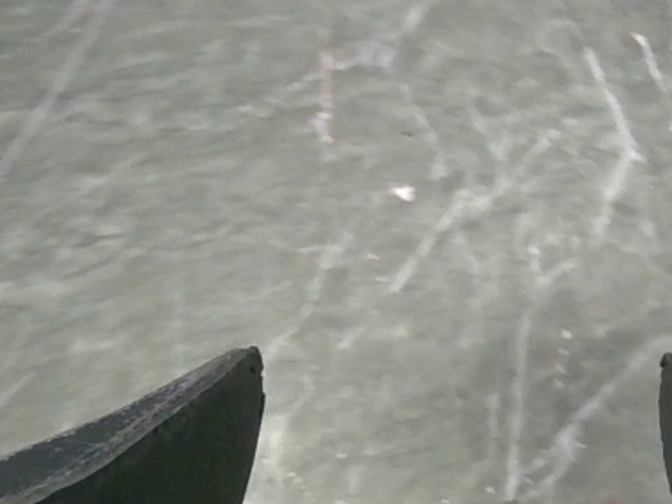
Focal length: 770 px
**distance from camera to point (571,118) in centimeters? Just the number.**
48.7

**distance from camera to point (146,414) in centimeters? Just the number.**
11.4

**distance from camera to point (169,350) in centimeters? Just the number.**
45.0

